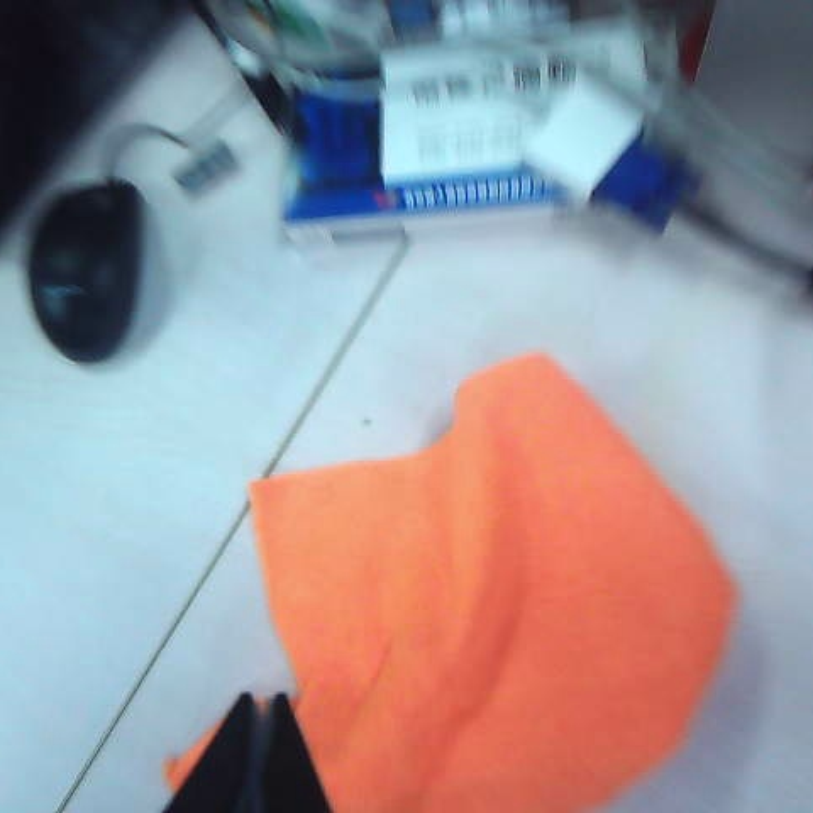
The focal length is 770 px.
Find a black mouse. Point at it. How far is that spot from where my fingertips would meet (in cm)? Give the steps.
Where the fingertips would meet: at (261, 703), depth ≈ 9.6 cm
Black mouse: at (88, 241), depth ≈ 42.1 cm
Ahead = object depth - fingertip depth = 42.1 - 9.6 = 32.5 cm
Right of the fingertips ≈ -12.4 cm
Down from the fingertips ≈ -12.6 cm
Distance = sqrt(ahead^2 + right^2 + down^2) = sqrt(32.5^2 + (-12.4)^2 + (-12.6)^2) = 37.0 cm
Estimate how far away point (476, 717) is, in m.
0.304
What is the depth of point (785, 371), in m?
0.354
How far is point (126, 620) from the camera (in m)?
0.390
